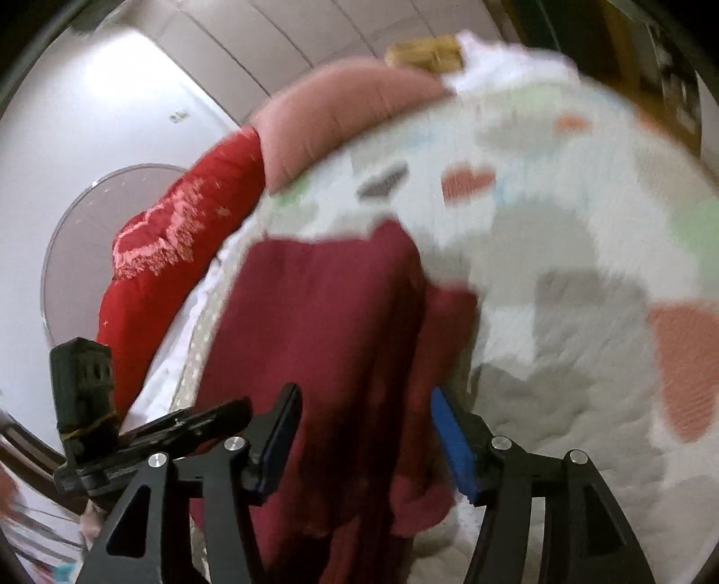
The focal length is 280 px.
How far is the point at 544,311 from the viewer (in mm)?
141

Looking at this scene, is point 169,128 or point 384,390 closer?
point 384,390

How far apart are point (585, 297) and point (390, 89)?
1.579ft

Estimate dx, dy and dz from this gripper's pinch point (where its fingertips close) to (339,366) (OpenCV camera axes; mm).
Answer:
(-12, -12, 10)

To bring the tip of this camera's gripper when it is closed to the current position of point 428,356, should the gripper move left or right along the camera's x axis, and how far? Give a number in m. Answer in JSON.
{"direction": "right", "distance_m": 0.036}

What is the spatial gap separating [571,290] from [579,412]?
75 mm

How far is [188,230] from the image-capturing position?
0.49 metres

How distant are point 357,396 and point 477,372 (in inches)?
2.82

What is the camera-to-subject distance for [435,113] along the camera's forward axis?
34.8 centimetres

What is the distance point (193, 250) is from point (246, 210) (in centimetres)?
16.6

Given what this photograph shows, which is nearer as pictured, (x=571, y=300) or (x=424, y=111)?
(x=571, y=300)

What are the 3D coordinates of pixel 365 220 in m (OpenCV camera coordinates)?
(0.005, -0.107, 0.289)

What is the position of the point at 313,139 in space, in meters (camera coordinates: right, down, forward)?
(-0.085, -0.318, 0.412)

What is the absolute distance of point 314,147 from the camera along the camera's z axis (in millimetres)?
423

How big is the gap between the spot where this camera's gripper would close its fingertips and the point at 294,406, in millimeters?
37

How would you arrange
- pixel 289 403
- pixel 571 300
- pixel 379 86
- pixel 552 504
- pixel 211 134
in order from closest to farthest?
pixel 552 504 → pixel 289 403 → pixel 571 300 → pixel 379 86 → pixel 211 134

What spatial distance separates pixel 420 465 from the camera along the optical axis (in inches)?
4.99

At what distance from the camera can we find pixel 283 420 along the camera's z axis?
0.298ft

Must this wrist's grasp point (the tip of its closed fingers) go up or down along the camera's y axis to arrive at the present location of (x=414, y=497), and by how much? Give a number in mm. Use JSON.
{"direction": "down", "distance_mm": 55}

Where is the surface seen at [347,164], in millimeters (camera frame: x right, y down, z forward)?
(-23, -249, 397)

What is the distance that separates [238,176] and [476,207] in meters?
0.57

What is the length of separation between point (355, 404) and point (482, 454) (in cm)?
7.5

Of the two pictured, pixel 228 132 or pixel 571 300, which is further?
pixel 228 132

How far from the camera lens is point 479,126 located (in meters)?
0.27

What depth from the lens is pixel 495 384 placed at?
5.51 inches

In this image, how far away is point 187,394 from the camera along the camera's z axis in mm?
331

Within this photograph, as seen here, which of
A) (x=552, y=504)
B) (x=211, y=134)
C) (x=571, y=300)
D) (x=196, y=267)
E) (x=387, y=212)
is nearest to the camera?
(x=552, y=504)
